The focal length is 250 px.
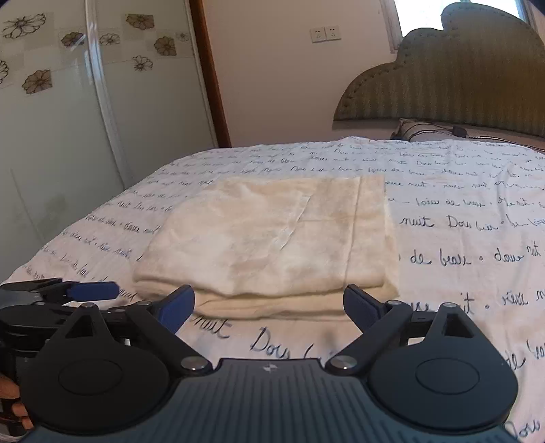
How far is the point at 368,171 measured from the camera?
450 millimetres

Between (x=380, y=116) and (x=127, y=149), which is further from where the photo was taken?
(x=380, y=116)

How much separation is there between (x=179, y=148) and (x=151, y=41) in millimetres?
657

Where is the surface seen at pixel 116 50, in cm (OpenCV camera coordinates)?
(-70.8, -82.0, 79.8)

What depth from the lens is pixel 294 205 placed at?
0.31m

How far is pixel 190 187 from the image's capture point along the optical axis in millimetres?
543

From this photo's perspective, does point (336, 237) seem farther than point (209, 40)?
No

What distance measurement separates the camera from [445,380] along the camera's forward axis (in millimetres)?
42

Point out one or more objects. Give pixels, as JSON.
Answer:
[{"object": "glass wardrobe door", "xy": [68, 119]}]

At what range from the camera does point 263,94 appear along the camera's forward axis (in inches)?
55.77

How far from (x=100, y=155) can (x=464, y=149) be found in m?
1.23

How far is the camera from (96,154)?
0.81m

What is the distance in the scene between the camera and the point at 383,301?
0.18 meters

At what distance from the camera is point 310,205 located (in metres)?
0.30

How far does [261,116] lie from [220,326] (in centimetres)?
151.2

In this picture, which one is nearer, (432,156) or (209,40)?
(432,156)

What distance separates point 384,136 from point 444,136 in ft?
1.55

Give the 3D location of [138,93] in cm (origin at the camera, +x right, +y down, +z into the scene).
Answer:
(-63.3, -64.9, 98.0)
